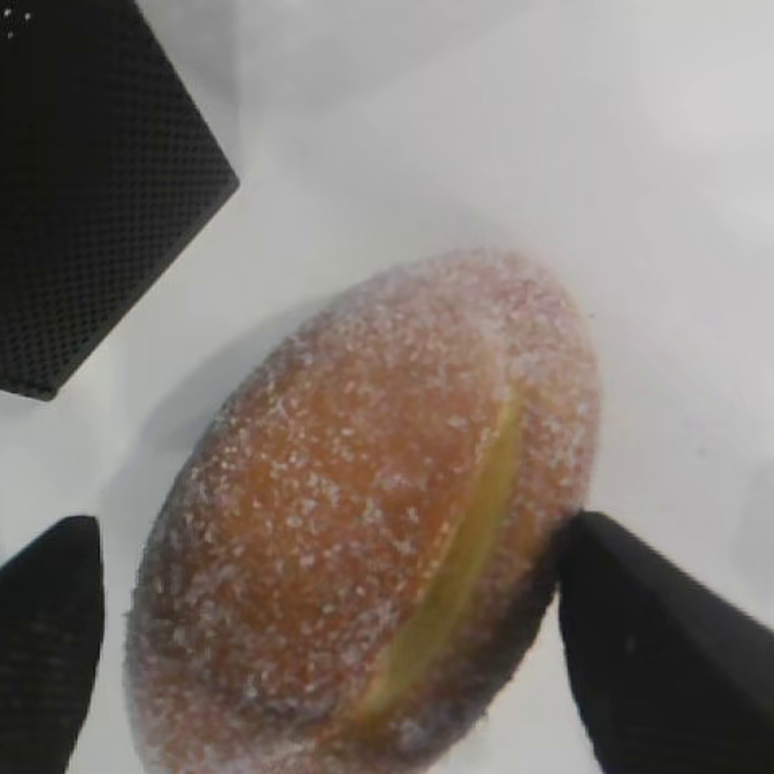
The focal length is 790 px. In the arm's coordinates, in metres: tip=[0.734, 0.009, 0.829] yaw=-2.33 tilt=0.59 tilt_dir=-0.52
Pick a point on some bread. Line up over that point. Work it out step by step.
Bread: at (341, 597)
Going straight down, the gripper lands at: (330, 569)
Error right in the image ≈ 0.003 m
Error up in the image ≈ -0.003 m
Image right, in the arm's axes = (cos(yaw), sin(yaw)) = (cos(-2.33), sin(-2.33)) = (-0.688, -0.725)
Image up, in the arm's axes = (-sin(yaw), cos(yaw)) = (0.725, -0.688)
Move = error right × image right + error up × image up = 0.003 × (-0.688, -0.725) + (-0.003) × (0.725, -0.688) = (-0.004, 0.000) m
Target = tip + move = (0.734, 0.009) + (-0.004, 0.000) = (0.730, 0.009) m
Length of the move = √((-0.004)² + 0.000²) = 0.004 m
Lined up already (within 0.02 m)? 0.004 < 0.02, so yes
